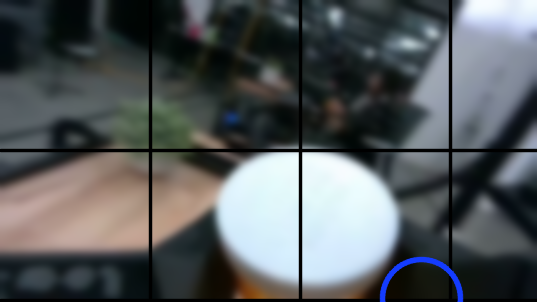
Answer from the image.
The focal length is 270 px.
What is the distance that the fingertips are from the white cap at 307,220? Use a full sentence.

Measured from the fingertips, the white cap at 307,220 is 44 mm away.

